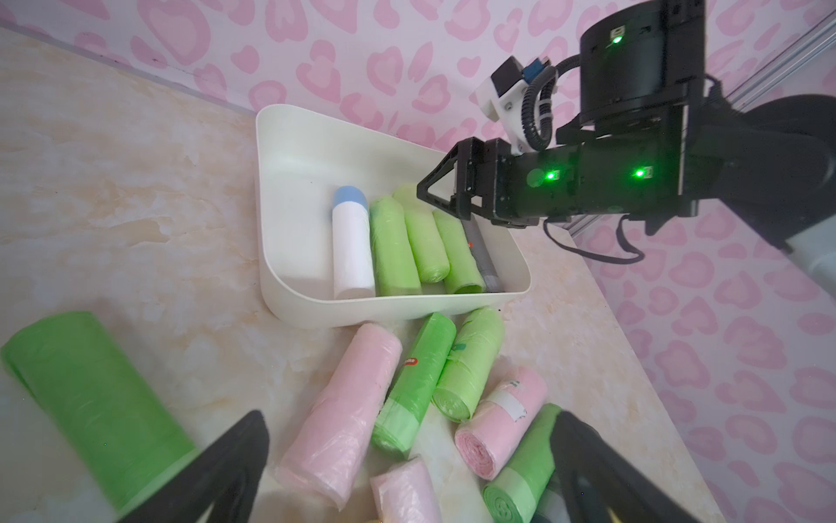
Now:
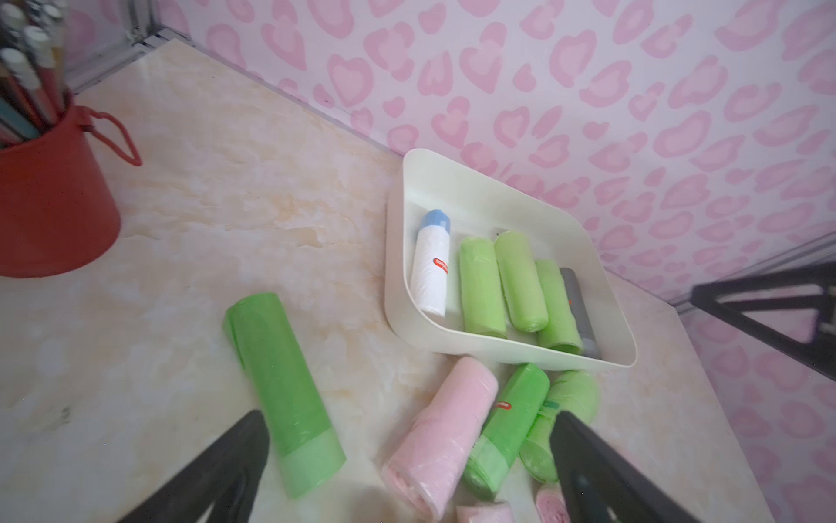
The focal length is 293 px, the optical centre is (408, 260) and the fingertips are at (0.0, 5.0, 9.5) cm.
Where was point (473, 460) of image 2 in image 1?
[380, 427]
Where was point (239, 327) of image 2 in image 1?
[25, 368]
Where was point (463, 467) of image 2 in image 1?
[367, 438]
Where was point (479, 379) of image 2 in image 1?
[379, 343]
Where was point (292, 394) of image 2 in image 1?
[124, 429]
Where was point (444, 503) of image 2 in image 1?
[348, 483]
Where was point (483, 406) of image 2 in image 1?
[386, 370]
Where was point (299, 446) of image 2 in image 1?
[139, 490]
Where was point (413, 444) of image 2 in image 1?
[307, 434]
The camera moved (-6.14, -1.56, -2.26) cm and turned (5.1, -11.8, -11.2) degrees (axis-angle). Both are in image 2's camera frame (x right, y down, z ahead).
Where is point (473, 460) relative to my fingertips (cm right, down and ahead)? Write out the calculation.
Match in image 1: (380, 427)
Lens distortion: small
Corrected for the turn = (380, 427) rotated by (-5.1, 11.8, 11.2) degrees = (404, 458)
Disparity in x = 404 - 473 = -69 px
Pixels from centre = 404 - 408 = -4 px
Depth = (focal length * move right - pixels from centre * move ahead) / disparity = (293 * (-6.14) - (-4) * (-2.26)) / (-69) = (-1799.02 - 9.04) / (-69) = -1808.06 / (-69) = 26.2 cm
Right of the camera: about 5.8 cm
Down from the camera: about 16.8 cm
From the fingertips = (right, down, depth) - fingertips = (5.8, 16.8, 26.2) - (0.0, 5.0, 9.5) = (5.8, 11.8, 16.7) cm
If I closed now, would that point be between the fingertips? no
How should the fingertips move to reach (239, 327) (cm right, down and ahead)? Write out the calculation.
Match in image 1: (25, 368)
Lens distortion: small
Corrected for the turn = (25, 368) rotated by (-5.1, 11.8, 11.2) degrees = (137, 314)
Disparity in x = 137 - 239 = -102 px
Pixels from centre = 137 - 408 = -271 px
Depth = (focal length * move right - pixels from centre * move ahead) / disparity = (293 * (-6.14) - (-271) * (-2.26)) / (-102) = (-1799.02 - 612.46) / (-102) = -2411.48 / (-102) = 23.6 cm
Right of the camera: about -13.7 cm
Down from the camera: about 5.1 cm
From the fingertips = (right, down, depth) - fingertips = (-13.7, 5.1, 23.6) - (0.0, 5.0, 9.5) = (-13.7, 0.1, 14.1) cm
If I closed now, would that point be between the fingertips? no
